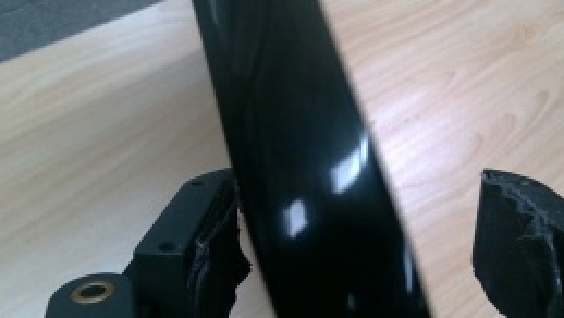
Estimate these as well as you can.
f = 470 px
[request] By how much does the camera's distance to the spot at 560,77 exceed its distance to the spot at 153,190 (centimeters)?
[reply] About 9.6cm
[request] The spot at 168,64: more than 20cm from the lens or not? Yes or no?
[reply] Yes
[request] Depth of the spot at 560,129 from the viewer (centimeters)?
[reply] About 41.0cm
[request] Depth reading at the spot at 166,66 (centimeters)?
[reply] About 39.1cm
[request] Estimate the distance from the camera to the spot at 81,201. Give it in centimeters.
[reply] About 33.2cm
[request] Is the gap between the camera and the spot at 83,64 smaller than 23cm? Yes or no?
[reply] No
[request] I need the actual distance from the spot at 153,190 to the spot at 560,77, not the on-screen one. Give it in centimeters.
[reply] About 38.2cm
